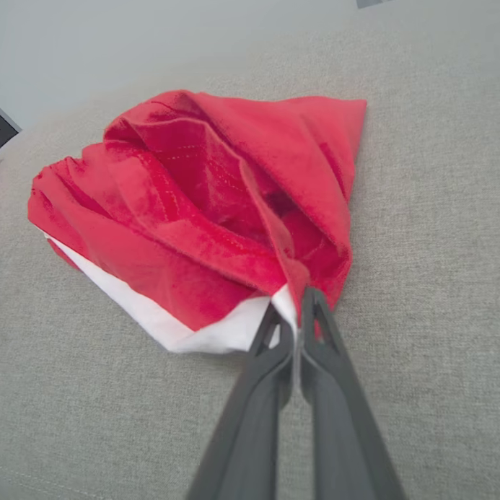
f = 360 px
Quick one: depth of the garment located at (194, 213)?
6.4 inches
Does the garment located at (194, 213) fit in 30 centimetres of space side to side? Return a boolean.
true
